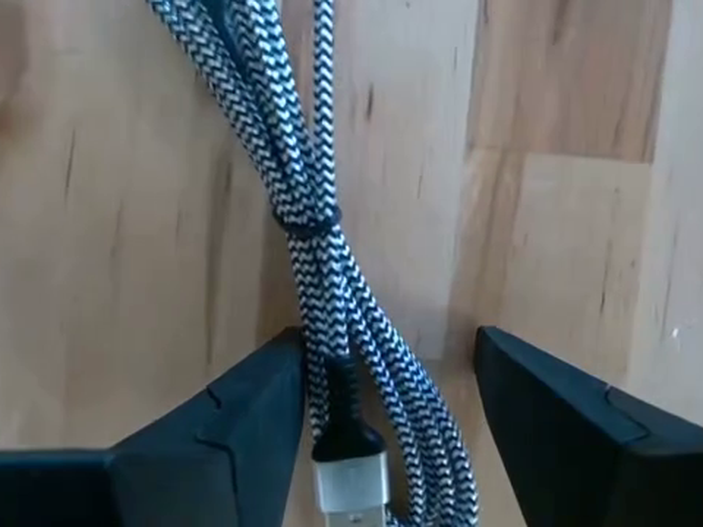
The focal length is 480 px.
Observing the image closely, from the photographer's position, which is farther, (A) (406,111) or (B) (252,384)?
(A) (406,111)

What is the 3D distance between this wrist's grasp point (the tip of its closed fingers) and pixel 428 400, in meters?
0.015

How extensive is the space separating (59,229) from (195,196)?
3.1cm

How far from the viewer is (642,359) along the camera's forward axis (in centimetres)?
10.5

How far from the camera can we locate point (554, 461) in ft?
0.240

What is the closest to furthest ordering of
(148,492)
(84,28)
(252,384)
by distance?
1. (148,492)
2. (252,384)
3. (84,28)

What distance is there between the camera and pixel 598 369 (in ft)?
0.344

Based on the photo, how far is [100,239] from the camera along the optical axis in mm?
103

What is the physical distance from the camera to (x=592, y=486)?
6.4cm

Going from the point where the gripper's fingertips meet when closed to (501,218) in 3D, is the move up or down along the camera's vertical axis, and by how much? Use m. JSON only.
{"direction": "up", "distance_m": 0.028}

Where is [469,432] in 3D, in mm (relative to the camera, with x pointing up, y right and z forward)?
(-38, 26, 105)

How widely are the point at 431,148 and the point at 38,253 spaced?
0.089m

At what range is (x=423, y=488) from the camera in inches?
4.03

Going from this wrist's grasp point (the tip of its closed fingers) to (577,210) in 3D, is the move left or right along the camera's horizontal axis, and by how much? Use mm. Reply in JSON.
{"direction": "right", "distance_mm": 39}

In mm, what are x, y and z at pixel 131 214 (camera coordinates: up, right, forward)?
(11, -48, 103)

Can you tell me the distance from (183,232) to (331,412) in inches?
1.96

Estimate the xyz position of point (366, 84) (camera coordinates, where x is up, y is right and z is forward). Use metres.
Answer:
(0.039, 0.003, 0.102)

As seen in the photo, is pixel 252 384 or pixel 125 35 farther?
pixel 125 35

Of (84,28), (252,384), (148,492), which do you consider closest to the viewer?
(148,492)

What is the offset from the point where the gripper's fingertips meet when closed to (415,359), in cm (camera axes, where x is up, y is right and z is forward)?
(-0.2, 0.3, -0.8)

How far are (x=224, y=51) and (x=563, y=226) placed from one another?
0.080 metres

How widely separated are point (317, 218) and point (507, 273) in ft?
0.143

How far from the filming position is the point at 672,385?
0.345 feet

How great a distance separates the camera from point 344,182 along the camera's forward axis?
0.103 m

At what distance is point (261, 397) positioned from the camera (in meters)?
0.072

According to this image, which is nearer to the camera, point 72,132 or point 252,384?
point 252,384

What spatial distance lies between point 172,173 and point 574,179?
88 mm
